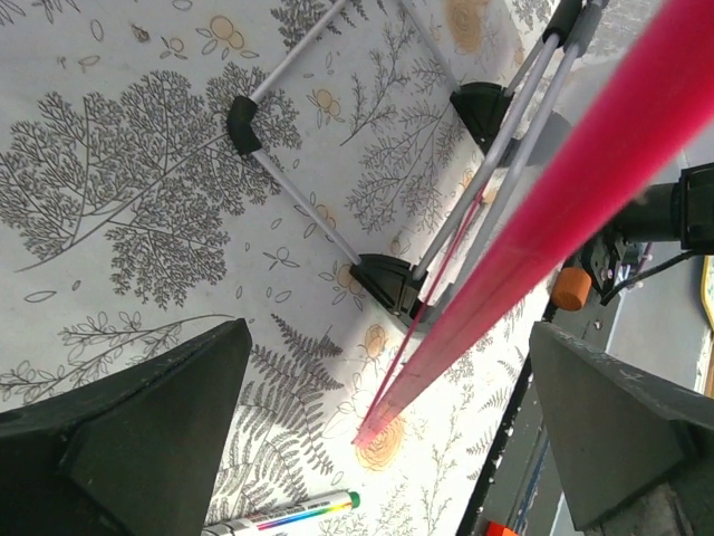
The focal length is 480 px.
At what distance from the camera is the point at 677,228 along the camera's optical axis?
0.46 meters

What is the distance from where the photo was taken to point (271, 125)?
23.6cm

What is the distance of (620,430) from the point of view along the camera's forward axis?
0.09 m

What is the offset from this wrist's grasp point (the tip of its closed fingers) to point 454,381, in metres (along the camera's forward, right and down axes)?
(0.183, 0.059, 0.059)

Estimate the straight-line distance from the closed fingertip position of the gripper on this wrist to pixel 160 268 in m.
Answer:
0.10

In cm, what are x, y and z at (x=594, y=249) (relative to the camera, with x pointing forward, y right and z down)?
(46.6, 24.0, -1.9)

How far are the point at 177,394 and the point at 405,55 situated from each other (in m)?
0.26

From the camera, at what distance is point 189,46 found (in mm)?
209

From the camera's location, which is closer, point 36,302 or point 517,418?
point 36,302

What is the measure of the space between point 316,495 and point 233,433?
2.50 inches

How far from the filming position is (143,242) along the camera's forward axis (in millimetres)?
197

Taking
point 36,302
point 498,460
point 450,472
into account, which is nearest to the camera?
point 36,302

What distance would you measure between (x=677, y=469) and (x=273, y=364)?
191 mm

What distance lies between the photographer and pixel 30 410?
0.09 metres

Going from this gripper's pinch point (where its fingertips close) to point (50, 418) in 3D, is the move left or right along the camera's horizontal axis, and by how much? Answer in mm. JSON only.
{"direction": "left", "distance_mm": 58}

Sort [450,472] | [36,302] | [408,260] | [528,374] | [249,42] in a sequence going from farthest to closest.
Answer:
[528,374] → [450,472] → [408,260] → [249,42] → [36,302]

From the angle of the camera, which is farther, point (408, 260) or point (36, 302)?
point (408, 260)

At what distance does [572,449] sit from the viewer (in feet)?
0.36

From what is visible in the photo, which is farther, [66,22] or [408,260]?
[408,260]

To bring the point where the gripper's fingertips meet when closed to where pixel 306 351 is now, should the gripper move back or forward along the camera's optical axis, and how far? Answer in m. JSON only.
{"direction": "forward", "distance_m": 0.100}

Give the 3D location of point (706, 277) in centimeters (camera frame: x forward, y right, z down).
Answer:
(77.6, 60.3, 1.6)

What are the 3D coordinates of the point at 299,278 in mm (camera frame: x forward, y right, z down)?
(246, -28, 5)

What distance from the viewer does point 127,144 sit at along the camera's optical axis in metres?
0.19

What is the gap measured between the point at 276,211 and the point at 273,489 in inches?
5.33

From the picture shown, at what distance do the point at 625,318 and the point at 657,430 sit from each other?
1.808ft

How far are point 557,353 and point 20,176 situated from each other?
182 mm

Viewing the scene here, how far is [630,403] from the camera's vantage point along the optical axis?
3.22 inches
